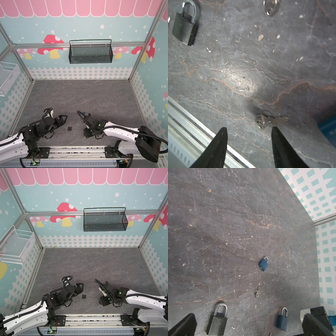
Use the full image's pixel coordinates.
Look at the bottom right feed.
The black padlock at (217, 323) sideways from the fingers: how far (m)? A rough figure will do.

The arm's lateral step to align the jaws with the black padlock at (217, 323) is 0.05m left.

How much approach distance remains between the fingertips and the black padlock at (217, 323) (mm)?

Measured along the approach axis, the fingertips are short of the black padlock at (217, 323) by 62mm.

